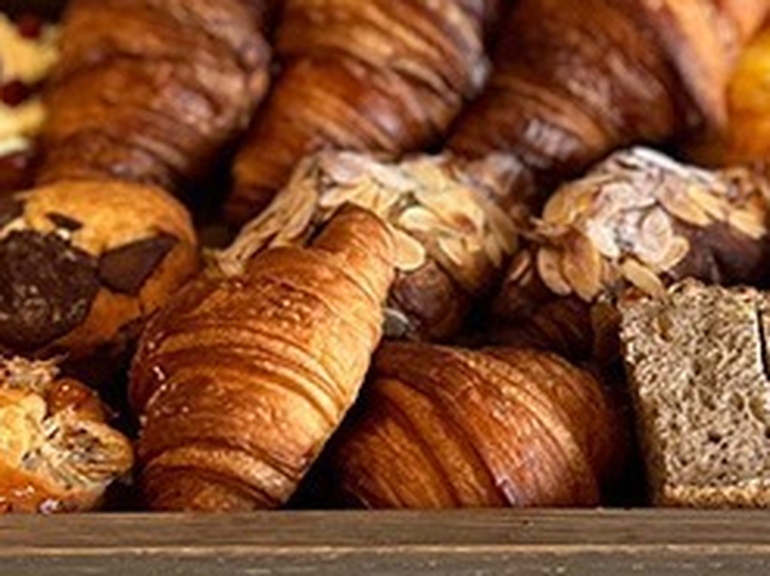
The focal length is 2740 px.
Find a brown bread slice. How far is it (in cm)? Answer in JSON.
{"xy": [702, 396], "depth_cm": 75.9}
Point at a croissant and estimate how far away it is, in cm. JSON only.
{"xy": [637, 29], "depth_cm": 90.5}
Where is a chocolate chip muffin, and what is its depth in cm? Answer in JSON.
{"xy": [63, 272], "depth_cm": 82.3}
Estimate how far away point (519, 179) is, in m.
0.880
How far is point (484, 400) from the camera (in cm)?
74.9
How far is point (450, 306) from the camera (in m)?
0.823
